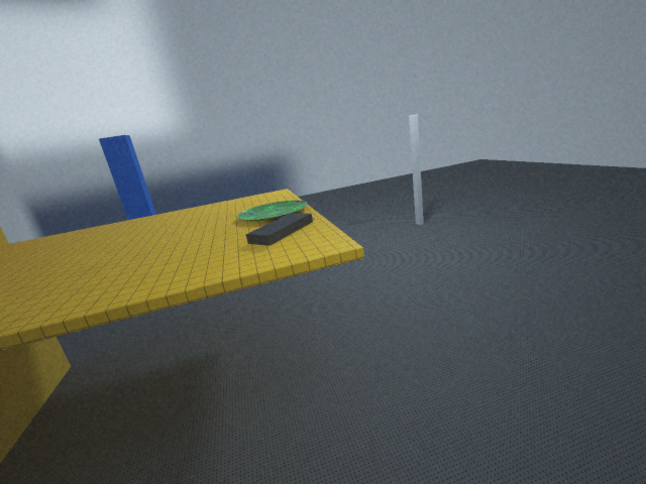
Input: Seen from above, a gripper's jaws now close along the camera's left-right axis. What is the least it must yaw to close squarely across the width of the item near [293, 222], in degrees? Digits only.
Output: 35
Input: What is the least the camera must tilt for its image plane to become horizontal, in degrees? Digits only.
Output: 71
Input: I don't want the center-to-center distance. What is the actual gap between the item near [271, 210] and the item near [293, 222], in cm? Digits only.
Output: 4.7
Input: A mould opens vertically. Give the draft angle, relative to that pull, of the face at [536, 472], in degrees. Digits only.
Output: 90
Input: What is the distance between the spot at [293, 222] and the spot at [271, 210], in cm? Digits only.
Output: 37.0
